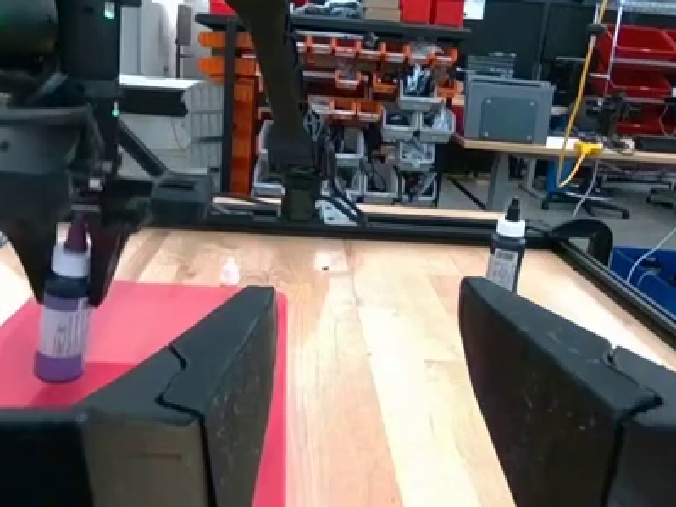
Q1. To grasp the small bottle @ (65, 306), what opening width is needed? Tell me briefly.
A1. The real-world width of the small bottle @ (65, 306) is close to 2.7 centimetres.

